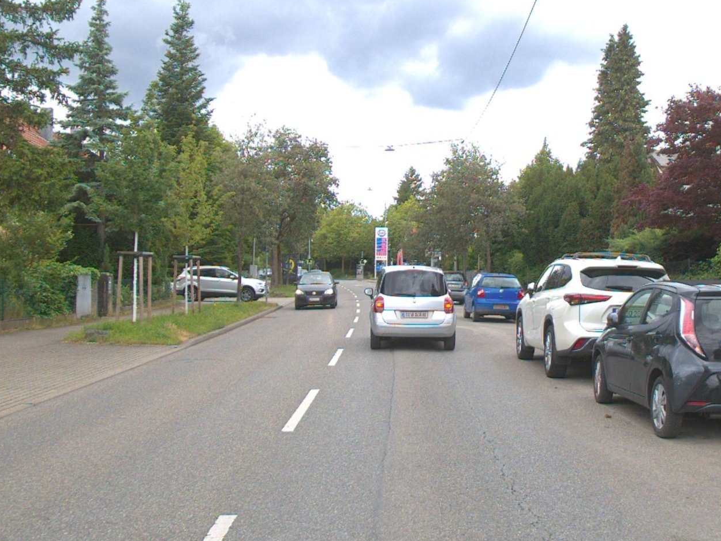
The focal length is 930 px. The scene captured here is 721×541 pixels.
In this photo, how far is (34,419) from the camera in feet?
35.0

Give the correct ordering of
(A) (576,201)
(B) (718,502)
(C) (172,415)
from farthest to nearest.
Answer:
1. (A) (576,201)
2. (C) (172,415)
3. (B) (718,502)

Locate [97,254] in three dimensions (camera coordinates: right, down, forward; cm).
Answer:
(-922, -54, 3371)

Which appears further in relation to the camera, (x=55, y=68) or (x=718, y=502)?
(x=55, y=68)

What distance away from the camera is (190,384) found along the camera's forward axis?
13.6 meters

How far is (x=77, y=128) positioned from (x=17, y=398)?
73.8 ft

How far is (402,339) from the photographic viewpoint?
17.2m

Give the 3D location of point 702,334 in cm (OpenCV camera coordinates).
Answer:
(322, 57, 858)

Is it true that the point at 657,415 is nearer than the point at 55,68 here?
Yes

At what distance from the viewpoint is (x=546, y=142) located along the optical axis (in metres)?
59.9

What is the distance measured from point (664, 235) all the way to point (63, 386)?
20.6 metres

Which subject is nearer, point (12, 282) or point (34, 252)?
point (12, 282)

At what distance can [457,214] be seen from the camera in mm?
53985

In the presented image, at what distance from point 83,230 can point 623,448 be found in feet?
92.6

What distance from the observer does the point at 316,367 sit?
15.4m

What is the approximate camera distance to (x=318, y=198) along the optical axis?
2565 inches

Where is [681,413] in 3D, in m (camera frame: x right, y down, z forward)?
(2.99, 1.27, 8.49)

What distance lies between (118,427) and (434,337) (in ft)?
26.5

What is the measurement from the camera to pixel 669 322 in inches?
352

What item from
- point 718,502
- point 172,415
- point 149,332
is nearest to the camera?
point 718,502

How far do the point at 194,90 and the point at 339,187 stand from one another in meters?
11.2

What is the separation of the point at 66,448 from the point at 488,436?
3925mm

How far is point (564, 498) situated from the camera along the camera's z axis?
6.47 metres
